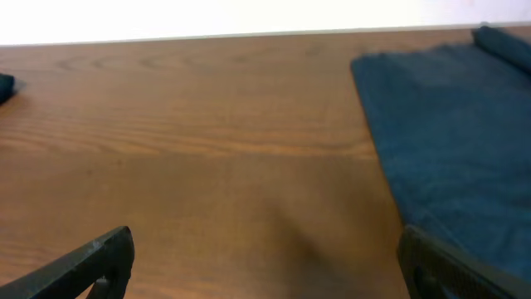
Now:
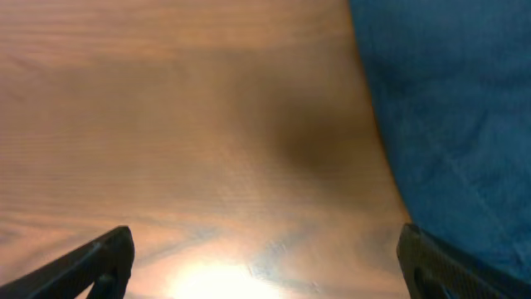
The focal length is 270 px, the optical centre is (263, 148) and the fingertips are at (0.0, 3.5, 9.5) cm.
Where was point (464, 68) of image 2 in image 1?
[479, 188]
